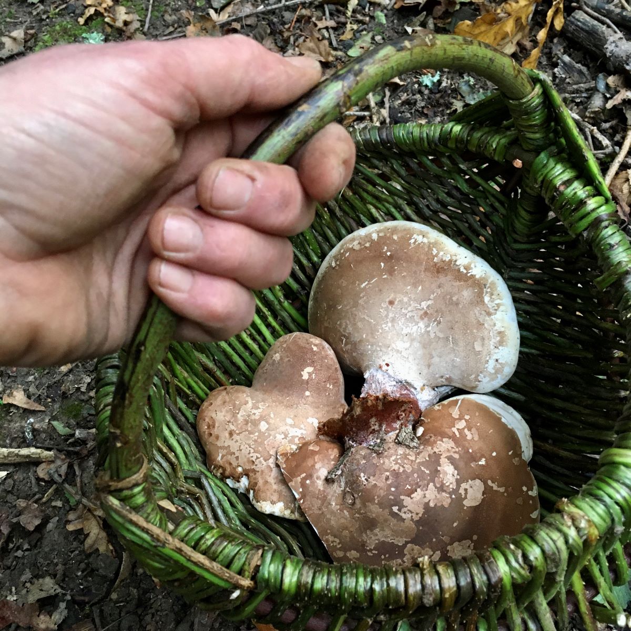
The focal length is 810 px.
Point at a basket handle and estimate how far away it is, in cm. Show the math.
Location: (280, 153)
Endpoints: (109, 469), (437, 37)
Size in pixels = √((437 - 109)² + (469 - 37)²) = 542 px
Real size ≈ 24.7 cm
Distance from the camera = focal length · real size / size in pixels = 810 · 24.7 / 542 = 36.9 cm
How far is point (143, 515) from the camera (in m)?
0.375
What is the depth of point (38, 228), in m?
0.404
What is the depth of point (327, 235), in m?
0.576
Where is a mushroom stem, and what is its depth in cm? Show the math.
Location: (401, 388)
Endpoints: (365, 380), (445, 395)
Size in pixels = √((445 - 365)² + (395 - 380)²) = 81 px
Real size ≈ 5.1 cm
Distance from the camera = focal length · real size / size in pixels = 810 · 5.1 / 81 = 51.0 cm
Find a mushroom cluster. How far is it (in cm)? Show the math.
Location: (397, 413)
Endpoints: (336, 559), (442, 236)
Size in pixels = √((442 - 336)² + (559 - 236)²) = 340 px
Real size ≈ 20.5 cm
Distance from the camera = focal length · real size / size in pixels = 810 · 20.5 / 340 = 48.8 cm
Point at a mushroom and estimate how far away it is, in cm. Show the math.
Location: (416, 481)
Endpoints: (295, 495), (528, 468)
Size in pixels = √((528 - 295)² + (495 - 468)²) = 235 px
Real size ≈ 13.0 cm
Distance from the camera = focal length · real size / size in pixels = 810 · 13.0 / 235 = 44.8 cm
